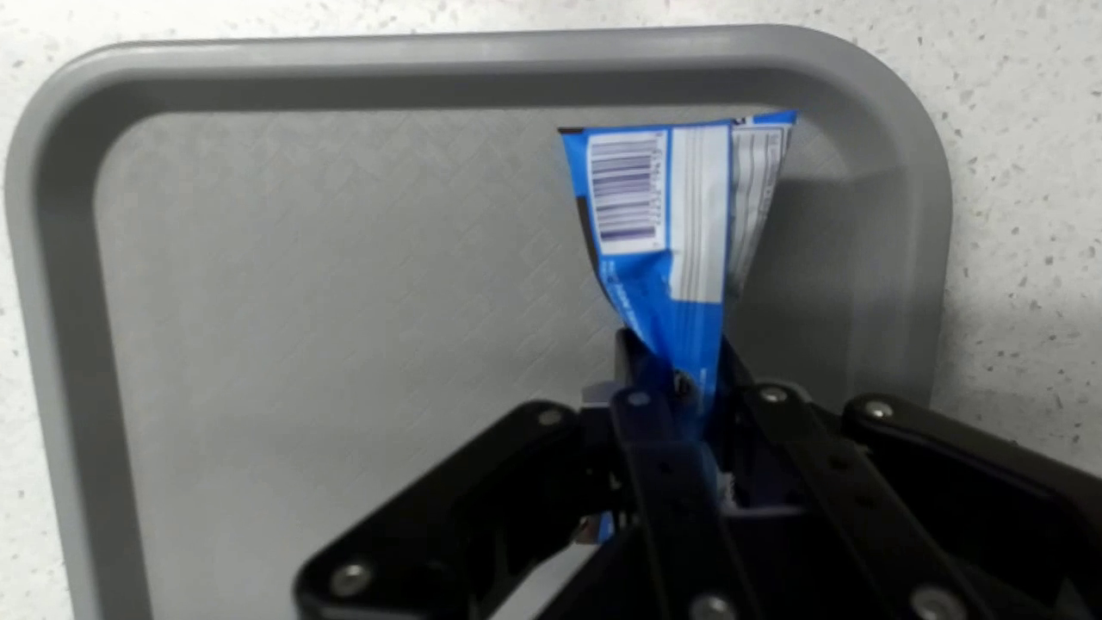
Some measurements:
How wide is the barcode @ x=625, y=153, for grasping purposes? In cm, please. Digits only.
1.7
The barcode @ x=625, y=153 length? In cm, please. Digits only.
2.6
